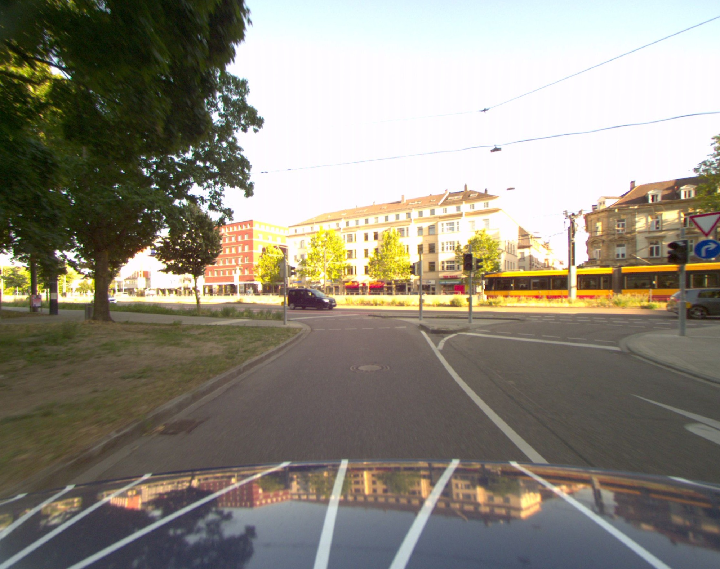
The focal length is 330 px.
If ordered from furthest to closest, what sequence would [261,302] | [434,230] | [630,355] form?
1. [434,230]
2. [261,302]
3. [630,355]

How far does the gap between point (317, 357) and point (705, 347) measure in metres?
10.8

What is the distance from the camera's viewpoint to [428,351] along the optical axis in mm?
8806

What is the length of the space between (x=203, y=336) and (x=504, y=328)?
38.1ft

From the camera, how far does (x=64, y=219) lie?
6.91 metres

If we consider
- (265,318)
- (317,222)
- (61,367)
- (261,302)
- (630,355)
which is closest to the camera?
(61,367)

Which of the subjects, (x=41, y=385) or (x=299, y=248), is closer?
(x=41, y=385)

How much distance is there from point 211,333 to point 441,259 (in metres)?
52.5

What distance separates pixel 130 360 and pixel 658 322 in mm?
20520

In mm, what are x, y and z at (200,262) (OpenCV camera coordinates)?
(-10337, -1380, 20787)

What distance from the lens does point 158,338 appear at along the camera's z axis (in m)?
10.3

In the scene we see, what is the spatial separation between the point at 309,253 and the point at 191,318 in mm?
44412

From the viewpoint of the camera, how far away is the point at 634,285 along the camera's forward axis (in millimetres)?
31280

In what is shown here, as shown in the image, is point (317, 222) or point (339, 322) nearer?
point (339, 322)

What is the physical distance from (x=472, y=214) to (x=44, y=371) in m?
59.5

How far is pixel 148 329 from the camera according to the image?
495 inches

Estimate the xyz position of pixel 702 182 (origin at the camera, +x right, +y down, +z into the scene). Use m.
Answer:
(47.83, -14.18, 48.81)

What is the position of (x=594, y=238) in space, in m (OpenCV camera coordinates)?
(35.88, -7.06, 52.51)

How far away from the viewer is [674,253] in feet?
35.3

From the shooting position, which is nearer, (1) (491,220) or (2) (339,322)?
(2) (339,322)

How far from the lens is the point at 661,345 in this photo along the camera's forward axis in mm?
9928

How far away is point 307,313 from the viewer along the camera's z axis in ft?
78.5

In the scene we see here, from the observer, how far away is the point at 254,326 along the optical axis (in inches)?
608
